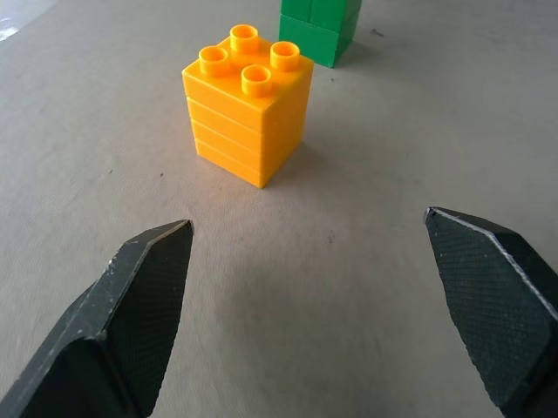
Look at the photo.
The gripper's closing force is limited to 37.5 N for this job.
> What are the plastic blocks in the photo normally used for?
Building things in play
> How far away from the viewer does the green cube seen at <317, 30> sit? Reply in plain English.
It's roughly 17 centimeters from the lens.
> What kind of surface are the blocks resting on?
They are on a plain, smooth grey surface.
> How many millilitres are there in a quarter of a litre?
250 millilitres
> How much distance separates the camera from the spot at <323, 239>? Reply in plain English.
The spot at <323, 239> sits about 12 centimeters away.
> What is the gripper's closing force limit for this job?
37.5 N
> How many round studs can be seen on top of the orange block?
Four
